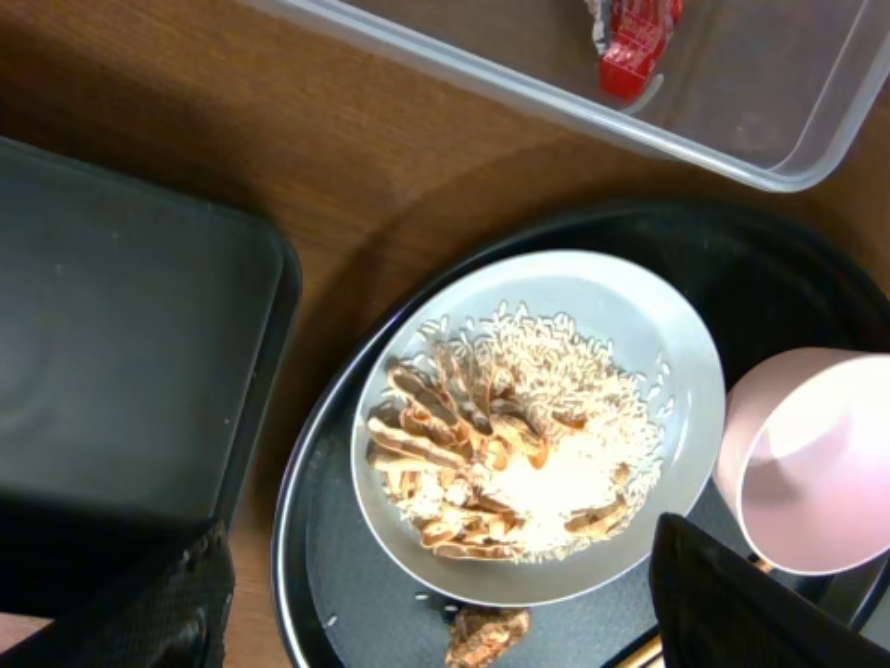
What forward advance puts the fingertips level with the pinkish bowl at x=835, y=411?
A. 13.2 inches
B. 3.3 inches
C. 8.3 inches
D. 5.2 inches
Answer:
C. 8.3 inches
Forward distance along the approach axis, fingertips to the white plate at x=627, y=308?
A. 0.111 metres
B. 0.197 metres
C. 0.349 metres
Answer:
B. 0.197 metres
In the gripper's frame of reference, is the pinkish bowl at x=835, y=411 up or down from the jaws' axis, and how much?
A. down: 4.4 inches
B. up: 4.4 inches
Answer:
A. down: 4.4 inches
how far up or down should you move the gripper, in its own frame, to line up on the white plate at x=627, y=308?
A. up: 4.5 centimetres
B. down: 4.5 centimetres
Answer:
B. down: 4.5 centimetres
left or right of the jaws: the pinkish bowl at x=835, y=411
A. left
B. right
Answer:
B. right
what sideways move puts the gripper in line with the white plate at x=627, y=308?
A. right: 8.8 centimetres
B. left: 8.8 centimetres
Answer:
A. right: 8.8 centimetres
